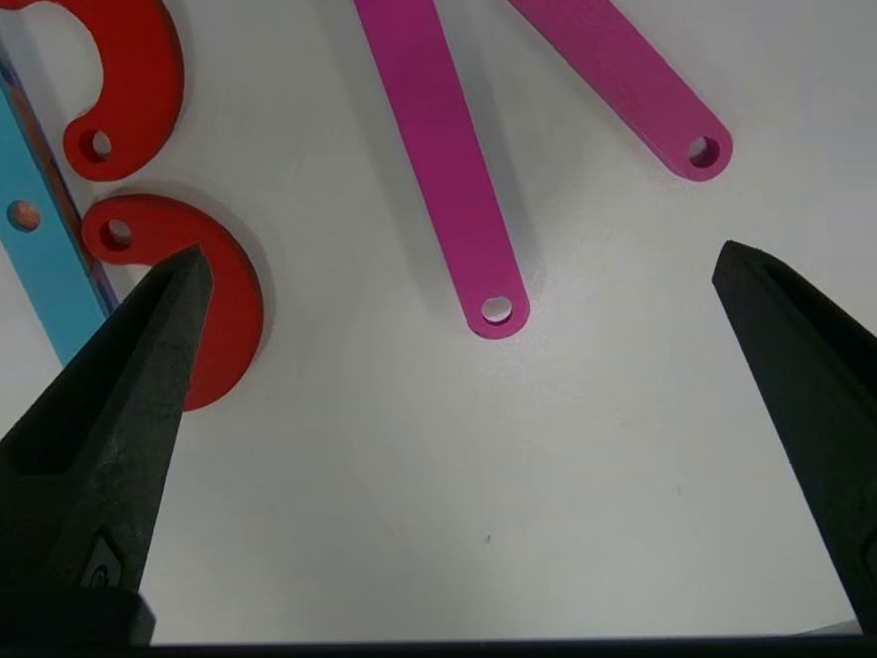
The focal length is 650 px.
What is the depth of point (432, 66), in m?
0.178
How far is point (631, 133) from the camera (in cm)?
19.3
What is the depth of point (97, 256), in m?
0.196
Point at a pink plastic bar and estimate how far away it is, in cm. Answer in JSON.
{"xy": [472, 222], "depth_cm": 19.1}
